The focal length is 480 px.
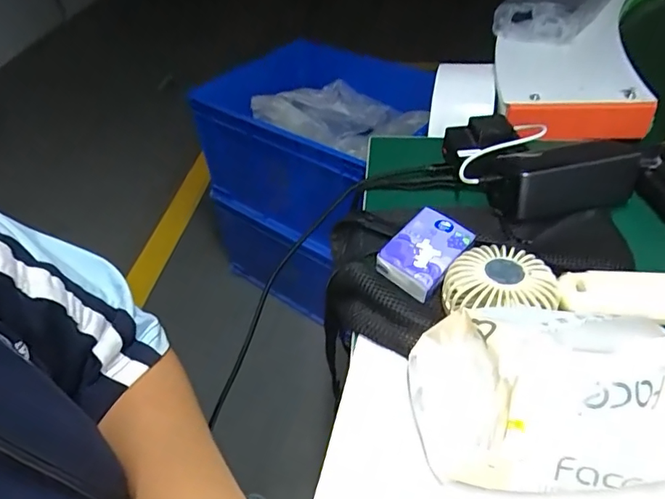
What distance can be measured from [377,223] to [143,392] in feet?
0.867

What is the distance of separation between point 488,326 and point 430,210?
17.2 centimetres

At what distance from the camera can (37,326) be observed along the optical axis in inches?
9.96

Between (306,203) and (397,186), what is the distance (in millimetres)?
584

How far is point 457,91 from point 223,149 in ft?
2.054

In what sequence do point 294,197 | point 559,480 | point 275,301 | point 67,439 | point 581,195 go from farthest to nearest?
point 275,301
point 294,197
point 581,195
point 559,480
point 67,439

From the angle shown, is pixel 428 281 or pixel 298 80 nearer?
pixel 428 281

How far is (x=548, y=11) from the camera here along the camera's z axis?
0.788m

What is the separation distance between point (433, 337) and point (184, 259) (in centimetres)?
130.5

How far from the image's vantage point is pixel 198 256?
1.518 meters

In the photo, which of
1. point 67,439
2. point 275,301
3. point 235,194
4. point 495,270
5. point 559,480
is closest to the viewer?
point 67,439

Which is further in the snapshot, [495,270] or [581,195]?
[581,195]

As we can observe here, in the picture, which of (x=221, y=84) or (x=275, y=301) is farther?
(x=275, y=301)

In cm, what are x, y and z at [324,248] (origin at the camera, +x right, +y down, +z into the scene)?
(-2.0, -0.3, 113.2)

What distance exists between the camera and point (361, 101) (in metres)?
1.345

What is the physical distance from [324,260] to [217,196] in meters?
0.361

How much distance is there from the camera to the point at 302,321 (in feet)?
4.528

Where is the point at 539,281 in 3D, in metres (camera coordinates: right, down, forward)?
(0.162, 0.025, 0.379)

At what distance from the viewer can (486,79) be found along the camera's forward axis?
718mm

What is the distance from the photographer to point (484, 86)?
725mm

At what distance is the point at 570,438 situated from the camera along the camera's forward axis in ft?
0.869

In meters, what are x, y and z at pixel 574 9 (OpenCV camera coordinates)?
(0.447, -0.445, 0.891)

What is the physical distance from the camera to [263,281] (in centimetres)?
145.7
